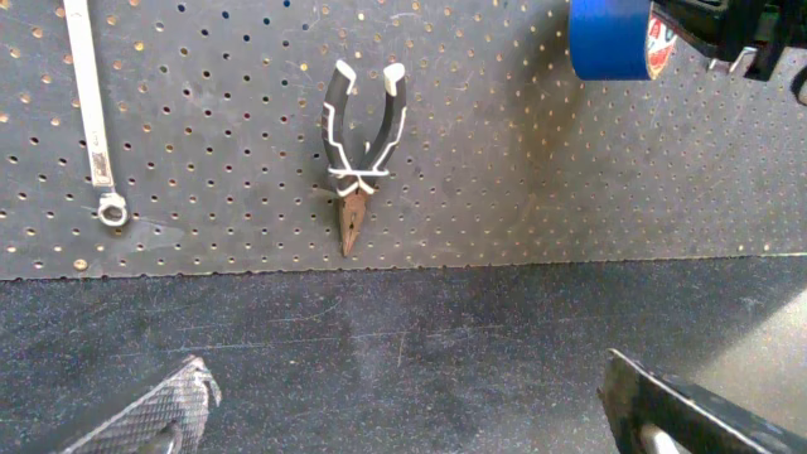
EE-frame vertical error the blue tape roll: 76 millimeters up
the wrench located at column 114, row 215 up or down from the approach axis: down
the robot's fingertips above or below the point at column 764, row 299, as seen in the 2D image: below
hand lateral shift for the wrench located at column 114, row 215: 216 millimeters to the left
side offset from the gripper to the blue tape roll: 129 millimeters to the right
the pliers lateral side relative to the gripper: left
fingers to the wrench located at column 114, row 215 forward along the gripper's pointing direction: 183 millimeters
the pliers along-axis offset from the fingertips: 221 millimeters
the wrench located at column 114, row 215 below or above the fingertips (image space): above
